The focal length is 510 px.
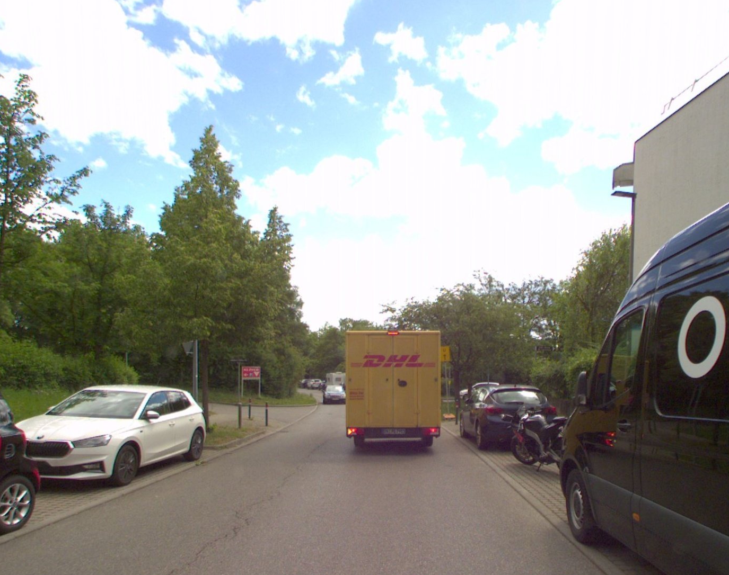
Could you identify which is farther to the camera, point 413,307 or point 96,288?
point 413,307

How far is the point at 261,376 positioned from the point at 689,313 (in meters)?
34.1

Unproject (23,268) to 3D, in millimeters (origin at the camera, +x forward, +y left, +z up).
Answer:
(17040, 10513, 462)

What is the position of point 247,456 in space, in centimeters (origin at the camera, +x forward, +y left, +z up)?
(1087, 253, -362)

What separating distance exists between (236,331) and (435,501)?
9.77m

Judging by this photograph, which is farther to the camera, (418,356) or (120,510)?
(418,356)

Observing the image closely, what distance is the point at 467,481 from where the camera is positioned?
24.6 ft

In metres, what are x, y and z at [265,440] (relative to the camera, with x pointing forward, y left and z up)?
(14.08, 2.75, -4.24)

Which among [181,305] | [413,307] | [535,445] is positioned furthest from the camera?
[413,307]

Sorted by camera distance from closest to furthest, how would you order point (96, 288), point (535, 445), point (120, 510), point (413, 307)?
point (120, 510) < point (535, 445) < point (96, 288) < point (413, 307)

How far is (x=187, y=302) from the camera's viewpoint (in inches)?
538

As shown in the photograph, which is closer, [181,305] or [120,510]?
[120,510]

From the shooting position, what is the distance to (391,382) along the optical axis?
10865 mm

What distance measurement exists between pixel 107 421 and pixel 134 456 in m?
0.65

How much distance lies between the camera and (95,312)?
2102cm

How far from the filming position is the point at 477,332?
79.4 feet

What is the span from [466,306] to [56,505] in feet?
66.1

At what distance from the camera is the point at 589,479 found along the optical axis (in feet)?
13.6

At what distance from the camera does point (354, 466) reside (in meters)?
8.99

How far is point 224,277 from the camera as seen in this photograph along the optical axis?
48.6ft

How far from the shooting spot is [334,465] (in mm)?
9370

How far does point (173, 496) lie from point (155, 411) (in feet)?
7.59

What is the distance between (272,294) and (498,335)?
1401 cm
